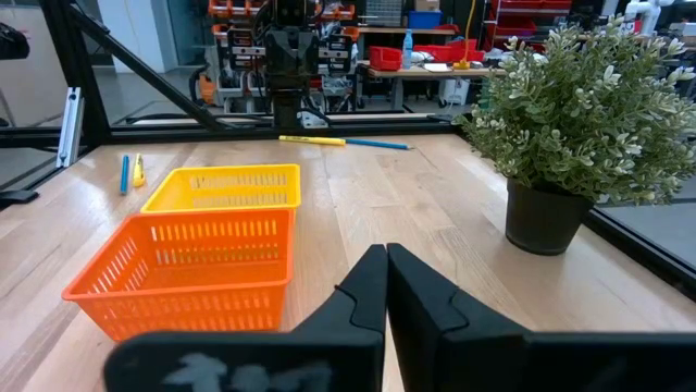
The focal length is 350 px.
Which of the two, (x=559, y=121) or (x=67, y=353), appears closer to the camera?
(x=67, y=353)

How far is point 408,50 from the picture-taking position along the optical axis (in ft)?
7.591

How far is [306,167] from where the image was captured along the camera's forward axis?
0.586 meters

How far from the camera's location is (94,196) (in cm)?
47.5

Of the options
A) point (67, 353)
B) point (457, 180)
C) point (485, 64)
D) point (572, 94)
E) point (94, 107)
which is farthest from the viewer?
point (485, 64)

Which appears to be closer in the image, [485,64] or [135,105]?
[485,64]

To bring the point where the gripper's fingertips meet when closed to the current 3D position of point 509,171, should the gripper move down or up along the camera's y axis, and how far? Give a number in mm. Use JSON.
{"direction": "up", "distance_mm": 41}

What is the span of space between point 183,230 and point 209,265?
0.043 m

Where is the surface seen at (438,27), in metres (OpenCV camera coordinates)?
(0.940, -1.786, 3.673)

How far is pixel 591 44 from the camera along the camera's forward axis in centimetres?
29.6

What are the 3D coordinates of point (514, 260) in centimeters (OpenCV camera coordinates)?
(17.4, 6.6, 36.8)

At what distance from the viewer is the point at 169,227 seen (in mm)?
329

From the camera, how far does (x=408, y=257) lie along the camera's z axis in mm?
92

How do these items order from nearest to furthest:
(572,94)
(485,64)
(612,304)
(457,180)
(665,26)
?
(572,94), (612,304), (457,180), (485,64), (665,26)

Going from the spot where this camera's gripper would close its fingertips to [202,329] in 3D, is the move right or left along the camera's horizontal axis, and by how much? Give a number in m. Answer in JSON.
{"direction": "left", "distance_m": 0.121}

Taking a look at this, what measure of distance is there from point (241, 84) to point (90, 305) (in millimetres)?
2113

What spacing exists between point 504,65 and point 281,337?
1.271ft

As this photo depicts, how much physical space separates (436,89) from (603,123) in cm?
498.4

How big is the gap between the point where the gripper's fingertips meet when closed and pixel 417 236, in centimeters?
30.4

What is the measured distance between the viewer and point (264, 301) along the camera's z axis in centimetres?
25.0

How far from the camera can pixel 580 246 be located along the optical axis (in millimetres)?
393

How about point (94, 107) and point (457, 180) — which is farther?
point (94, 107)

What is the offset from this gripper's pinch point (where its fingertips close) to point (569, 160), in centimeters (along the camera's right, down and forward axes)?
(16.5, -4.8, 16.9)

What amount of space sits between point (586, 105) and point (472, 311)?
28.0 cm

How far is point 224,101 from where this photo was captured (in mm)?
2228

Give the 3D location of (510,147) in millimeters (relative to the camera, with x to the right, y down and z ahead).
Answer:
(142, -44, 309)

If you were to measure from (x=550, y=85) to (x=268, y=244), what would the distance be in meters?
0.294
